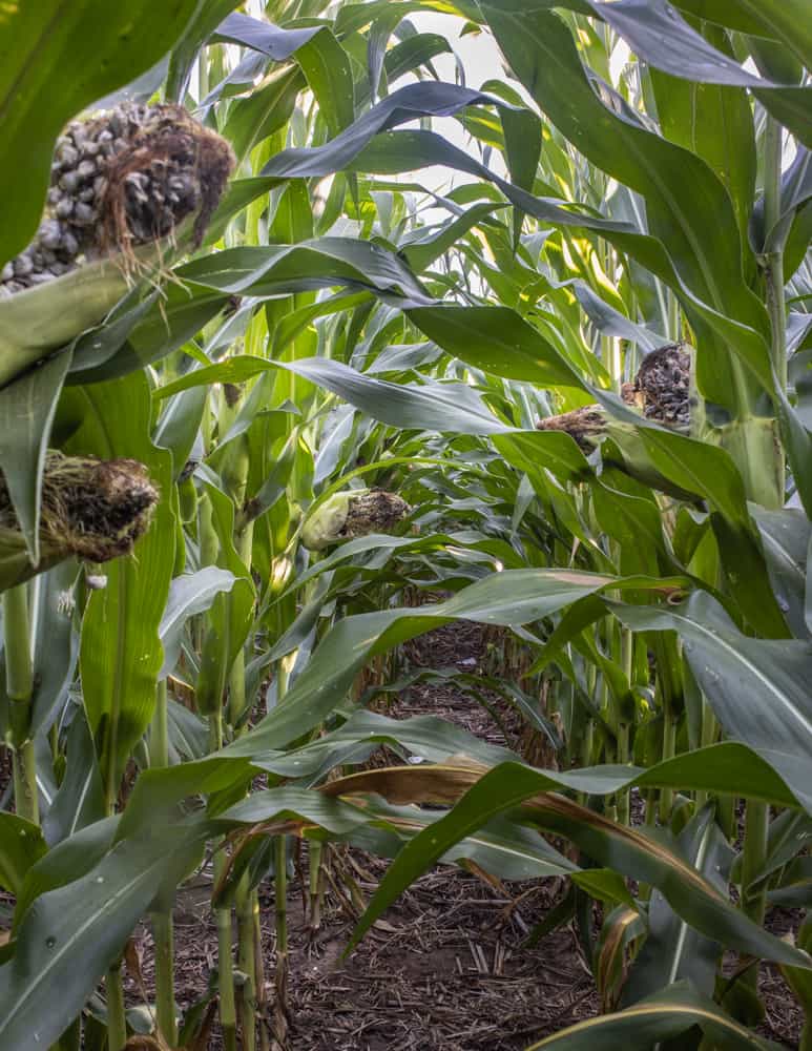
Input: Find the depth of the green corn leaf at (129, 578). I need it in centimetres.
Output: Roughly 105.4 centimetres
